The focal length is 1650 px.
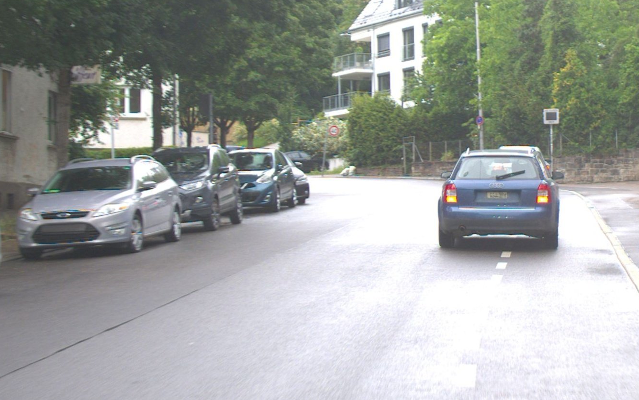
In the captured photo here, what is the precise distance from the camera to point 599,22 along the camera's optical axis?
247 feet

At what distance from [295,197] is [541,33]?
38.0 meters

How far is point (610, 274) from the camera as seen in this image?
63.9ft

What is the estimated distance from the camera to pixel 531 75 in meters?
73.3

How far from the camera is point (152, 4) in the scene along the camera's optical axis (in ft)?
107

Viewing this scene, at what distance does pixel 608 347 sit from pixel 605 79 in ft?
192

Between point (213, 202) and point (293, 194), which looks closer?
point (213, 202)

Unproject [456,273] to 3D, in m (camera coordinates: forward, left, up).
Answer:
(19.57, -1.63, -0.87)

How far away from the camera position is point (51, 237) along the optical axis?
25.0 metres

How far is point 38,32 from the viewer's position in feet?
94.0

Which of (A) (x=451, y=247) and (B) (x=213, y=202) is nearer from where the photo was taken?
(A) (x=451, y=247)

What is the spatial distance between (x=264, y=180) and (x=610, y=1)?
135 feet

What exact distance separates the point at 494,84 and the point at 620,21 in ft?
21.9

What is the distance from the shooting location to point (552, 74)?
72144mm

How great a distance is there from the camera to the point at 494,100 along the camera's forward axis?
7722cm

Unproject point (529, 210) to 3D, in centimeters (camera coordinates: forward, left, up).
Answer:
(2245, -287, -14)

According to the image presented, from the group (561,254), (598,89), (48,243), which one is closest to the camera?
(561,254)

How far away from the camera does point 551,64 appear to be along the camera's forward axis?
75.5 meters

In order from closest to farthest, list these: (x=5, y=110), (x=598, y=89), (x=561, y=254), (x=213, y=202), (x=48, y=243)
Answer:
(x=561, y=254) → (x=48, y=243) → (x=213, y=202) → (x=5, y=110) → (x=598, y=89)

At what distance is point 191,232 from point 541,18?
169 feet

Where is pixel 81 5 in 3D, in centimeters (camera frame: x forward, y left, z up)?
(2773, 400, 324)

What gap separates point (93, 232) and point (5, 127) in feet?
45.6
